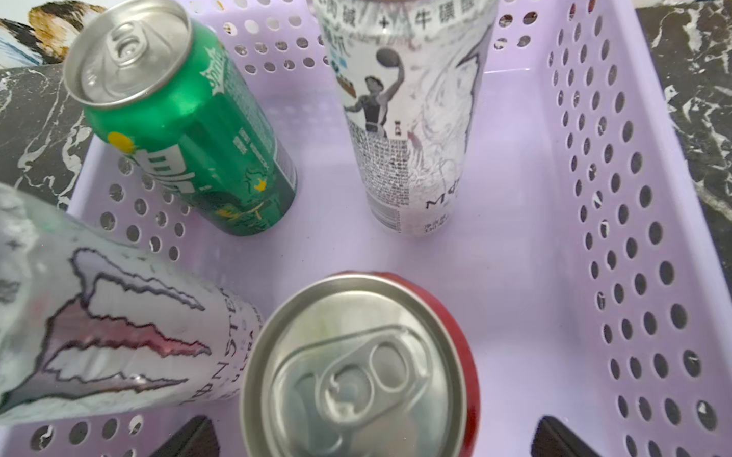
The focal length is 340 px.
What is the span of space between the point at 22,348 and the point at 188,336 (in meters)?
0.06

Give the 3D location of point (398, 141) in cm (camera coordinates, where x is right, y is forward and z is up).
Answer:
(1.2, 12.8, 3.0)

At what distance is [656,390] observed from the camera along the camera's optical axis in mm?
126

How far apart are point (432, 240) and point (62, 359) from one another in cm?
17.5

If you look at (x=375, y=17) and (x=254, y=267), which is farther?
(x=254, y=267)

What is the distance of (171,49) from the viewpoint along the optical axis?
0.466 ft

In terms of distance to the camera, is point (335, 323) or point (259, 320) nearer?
point (335, 323)

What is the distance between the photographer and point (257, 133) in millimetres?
180

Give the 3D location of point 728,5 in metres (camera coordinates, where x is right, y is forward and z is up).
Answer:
(0.263, 0.245, 0.151)

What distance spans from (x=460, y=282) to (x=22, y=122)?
1.335 feet

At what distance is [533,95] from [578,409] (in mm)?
186

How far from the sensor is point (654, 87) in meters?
0.14

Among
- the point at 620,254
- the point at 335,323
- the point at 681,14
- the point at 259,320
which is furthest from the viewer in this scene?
the point at 681,14

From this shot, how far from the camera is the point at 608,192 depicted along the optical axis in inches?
6.16

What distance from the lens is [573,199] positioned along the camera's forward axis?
19.1cm

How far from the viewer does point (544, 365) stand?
0.584 ft

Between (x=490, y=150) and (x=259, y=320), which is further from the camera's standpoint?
(x=490, y=150)

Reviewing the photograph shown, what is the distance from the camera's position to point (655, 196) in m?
0.13

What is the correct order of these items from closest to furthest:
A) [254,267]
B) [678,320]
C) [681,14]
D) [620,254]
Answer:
[678,320]
[620,254]
[254,267]
[681,14]

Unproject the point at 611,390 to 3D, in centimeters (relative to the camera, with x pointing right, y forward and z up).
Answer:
(11.4, 15.4, -7.0)

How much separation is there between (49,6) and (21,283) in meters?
0.39

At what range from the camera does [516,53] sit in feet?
0.77
